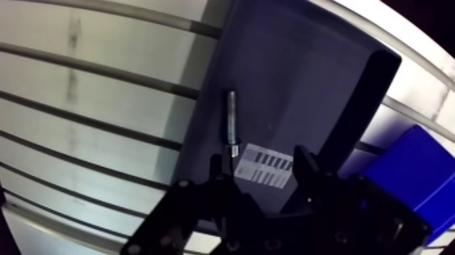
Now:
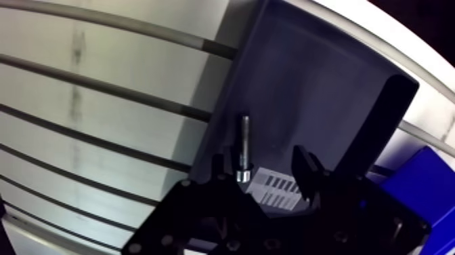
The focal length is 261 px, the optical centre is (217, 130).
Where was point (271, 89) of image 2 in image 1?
[256, 66]
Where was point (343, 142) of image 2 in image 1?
[330, 118]
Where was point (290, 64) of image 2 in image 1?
[273, 41]
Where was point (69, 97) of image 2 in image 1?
[66, 81]
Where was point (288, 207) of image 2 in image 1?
[278, 185]
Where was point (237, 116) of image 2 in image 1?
[224, 92]
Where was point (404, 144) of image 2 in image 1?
[393, 122]
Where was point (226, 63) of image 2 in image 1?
[212, 42]
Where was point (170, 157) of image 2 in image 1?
[161, 135]
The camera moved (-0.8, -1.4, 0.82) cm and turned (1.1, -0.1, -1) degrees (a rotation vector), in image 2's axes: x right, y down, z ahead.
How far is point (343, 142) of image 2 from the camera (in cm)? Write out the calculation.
Match in image 1: (330, 118)
Lens distortion: too large to triangulate
Depth ≈ 19.1 cm
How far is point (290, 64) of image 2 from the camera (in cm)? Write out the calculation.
Match in image 1: (273, 41)
Lens distortion: too large to triangulate
Depth ≈ 16.3 cm
